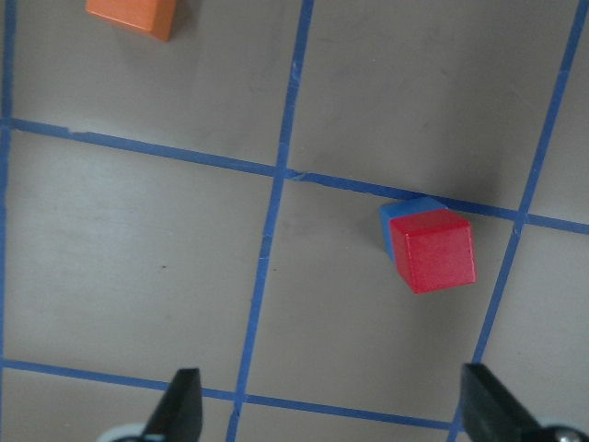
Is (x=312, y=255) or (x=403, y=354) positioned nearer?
(x=312, y=255)

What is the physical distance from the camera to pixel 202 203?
399 millimetres

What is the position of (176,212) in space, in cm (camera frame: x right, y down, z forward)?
(-11.2, -0.8, 40.0)

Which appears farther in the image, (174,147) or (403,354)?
(403,354)

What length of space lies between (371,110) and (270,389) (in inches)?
11.73

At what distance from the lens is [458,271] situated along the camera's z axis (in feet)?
1.059

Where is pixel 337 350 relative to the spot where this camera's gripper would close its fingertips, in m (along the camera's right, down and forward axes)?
(0.030, 0.075, 0.279)

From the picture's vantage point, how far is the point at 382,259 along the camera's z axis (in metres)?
0.418

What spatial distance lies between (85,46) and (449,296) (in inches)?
16.08

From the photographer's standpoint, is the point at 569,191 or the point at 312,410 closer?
the point at 569,191

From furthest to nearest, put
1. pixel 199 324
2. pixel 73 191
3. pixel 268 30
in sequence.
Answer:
1. pixel 199 324
2. pixel 73 191
3. pixel 268 30

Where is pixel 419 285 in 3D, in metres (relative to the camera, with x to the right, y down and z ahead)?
(0.093, 0.049, 0.325)

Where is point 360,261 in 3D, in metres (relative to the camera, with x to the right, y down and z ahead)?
(0.062, 0.039, 0.418)

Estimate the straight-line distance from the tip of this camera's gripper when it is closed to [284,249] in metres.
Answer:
0.255

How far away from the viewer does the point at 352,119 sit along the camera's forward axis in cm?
38.7

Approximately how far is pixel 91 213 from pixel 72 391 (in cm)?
19.2

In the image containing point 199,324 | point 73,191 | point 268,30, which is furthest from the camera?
point 199,324

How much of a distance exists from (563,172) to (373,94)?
7.81 inches

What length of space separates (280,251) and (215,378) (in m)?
0.152

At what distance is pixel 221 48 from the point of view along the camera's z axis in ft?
1.210

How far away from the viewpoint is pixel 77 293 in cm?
41.5

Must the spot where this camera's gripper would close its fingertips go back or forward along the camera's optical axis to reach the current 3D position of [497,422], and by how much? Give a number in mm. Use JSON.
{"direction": "back", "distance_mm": 42}

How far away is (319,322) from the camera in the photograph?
0.431 m

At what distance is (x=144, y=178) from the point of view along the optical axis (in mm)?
392

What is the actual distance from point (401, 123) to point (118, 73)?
0.254 m

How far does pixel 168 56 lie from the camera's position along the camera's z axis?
369 mm

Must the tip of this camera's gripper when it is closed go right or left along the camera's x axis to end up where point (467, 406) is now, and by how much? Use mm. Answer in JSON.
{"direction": "right", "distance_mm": 44}
